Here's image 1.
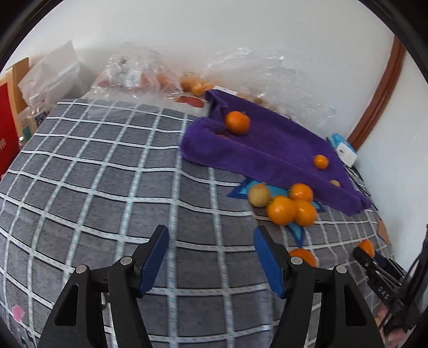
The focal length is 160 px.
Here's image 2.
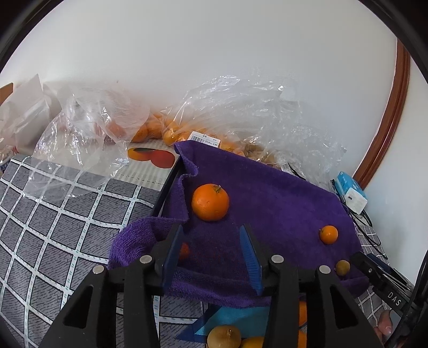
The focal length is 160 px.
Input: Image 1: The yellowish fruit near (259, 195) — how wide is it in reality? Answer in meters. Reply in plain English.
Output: About 0.025 m.
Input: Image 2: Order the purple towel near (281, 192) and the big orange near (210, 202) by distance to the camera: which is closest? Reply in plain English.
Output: It's the big orange.
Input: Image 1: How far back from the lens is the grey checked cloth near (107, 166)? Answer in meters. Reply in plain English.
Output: The depth is 0.152 m.
